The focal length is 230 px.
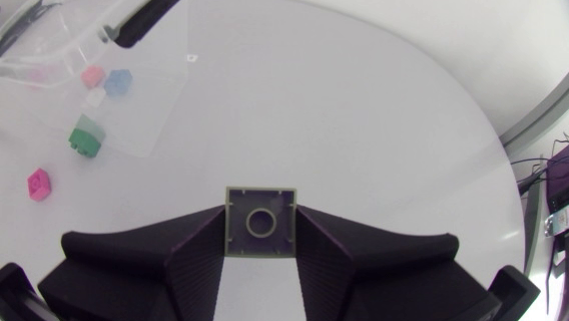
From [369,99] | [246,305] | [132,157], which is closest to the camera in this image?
[246,305]

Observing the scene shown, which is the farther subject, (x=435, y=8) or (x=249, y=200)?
(x=435, y=8)

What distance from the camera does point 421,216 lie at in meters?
0.27

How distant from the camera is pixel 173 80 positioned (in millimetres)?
276

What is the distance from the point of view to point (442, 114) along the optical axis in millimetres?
363

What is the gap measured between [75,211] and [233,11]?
0.43 meters

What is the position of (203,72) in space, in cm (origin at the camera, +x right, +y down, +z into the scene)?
(-11.2, -12.4, 29.0)

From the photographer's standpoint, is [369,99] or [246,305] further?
[369,99]

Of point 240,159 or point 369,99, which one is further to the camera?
point 369,99

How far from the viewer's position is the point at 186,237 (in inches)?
2.00

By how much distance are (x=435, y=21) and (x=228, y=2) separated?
19.45 inches

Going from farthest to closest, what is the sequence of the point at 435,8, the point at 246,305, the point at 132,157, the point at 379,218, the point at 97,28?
the point at 435,8 > the point at 379,218 > the point at 132,157 > the point at 246,305 > the point at 97,28

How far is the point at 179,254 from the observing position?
0.142ft

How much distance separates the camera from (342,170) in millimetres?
268

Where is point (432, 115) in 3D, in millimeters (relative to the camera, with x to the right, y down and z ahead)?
(276, -78, 352)

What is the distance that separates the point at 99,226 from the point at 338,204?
0.888 ft

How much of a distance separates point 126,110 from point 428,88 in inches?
20.96

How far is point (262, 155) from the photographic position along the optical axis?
256mm

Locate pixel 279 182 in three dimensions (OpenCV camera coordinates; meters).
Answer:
(-0.005, 0.023, 0.247)

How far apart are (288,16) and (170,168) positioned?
36.1 cm

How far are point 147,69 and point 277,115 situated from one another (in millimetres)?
210

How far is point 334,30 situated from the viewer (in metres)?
0.40

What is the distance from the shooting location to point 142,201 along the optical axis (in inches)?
8.14
